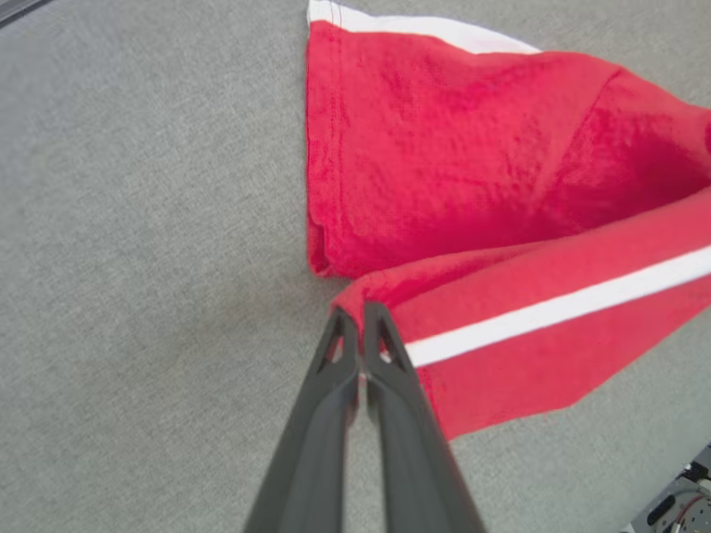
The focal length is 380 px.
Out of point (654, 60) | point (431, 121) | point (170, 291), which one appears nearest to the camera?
point (170, 291)

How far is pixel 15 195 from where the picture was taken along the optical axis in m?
0.20

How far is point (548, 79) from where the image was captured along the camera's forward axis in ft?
0.74

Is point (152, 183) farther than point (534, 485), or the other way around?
point (534, 485)

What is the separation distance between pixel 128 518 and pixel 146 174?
179 mm

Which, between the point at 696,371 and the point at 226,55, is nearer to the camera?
the point at 226,55

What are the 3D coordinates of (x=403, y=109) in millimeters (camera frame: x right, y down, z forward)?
(28, -89, 218)

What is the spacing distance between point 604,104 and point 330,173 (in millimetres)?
175

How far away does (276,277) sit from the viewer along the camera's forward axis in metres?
0.20

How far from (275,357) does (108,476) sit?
103mm

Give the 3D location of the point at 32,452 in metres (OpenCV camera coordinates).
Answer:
(-0.162, 0.093, 0.186)

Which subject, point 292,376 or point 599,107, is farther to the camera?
point 599,107

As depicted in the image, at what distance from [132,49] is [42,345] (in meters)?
0.16

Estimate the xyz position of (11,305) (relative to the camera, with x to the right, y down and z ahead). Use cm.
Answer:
(-17.2, 2.0, 19.0)

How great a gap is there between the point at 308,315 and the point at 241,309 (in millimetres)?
35

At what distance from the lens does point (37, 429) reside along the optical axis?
18.7cm

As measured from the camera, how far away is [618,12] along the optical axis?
24.8 centimetres

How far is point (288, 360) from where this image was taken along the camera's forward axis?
203 mm

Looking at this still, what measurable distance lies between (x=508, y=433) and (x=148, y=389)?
8.10 inches

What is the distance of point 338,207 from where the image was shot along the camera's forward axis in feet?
0.68

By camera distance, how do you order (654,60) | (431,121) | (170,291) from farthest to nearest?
(654,60) > (431,121) > (170,291)

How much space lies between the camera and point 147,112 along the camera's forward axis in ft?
0.68

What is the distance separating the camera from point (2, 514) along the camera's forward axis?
183mm
